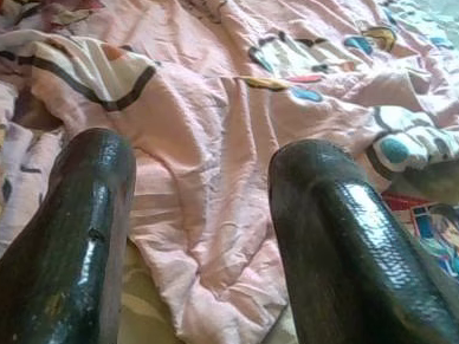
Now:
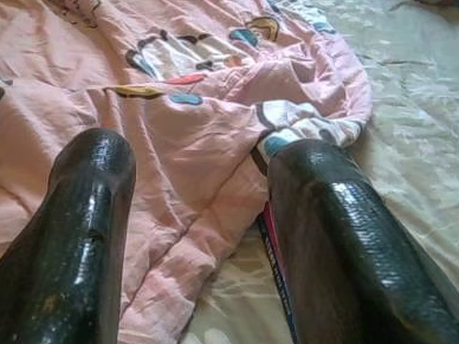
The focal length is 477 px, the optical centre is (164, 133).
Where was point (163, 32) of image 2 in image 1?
[282, 33]
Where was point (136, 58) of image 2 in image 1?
[257, 55]
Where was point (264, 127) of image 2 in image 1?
[380, 128]
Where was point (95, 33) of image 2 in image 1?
[218, 29]
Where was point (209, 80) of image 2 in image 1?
[327, 82]
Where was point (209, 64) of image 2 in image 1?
[325, 67]
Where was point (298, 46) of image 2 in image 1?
[414, 59]
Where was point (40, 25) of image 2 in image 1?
[171, 17]
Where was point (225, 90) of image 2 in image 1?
[342, 92]
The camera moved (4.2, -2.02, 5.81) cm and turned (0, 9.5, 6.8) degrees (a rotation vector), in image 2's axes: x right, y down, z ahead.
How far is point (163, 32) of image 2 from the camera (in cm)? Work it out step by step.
Same point in image 1: (282, 33)
Lens distortion: small
Corrected for the turn = (282, 33) rotated by (0, -9.5, -6.8) degrees = (189, 27)
Disparity in x = 189 − 163 = 26 px
Pixels from centre = 189 − 164 = 25 px
Depth = (focal length × move right − pixels from centre × move ahead) / disparity = (477 × 4.2 − 25 × 5.81) / 26 = (2003.4 − 145.25) / 26 = 1858.15 / 26 = 71.5 cm
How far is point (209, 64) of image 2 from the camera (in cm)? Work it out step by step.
Same point in image 1: (325, 67)
Lens distortion: small
Corrected for the turn = (325, 67) rotated by (0, -9.5, -6.8) degrees = (233, 56)
Disparity in x = 233 − 209 = 24 px
Pixels from centre = 233 − 164 = 69 px
Depth = (focal length × move right − pixels from centre × move ahead) / disparity = (477 × 4.2 − 69 × 5.81) / 24 = (2003.4 − 400.89) / 24 = 1602.51 / 24 = 66.8 cm
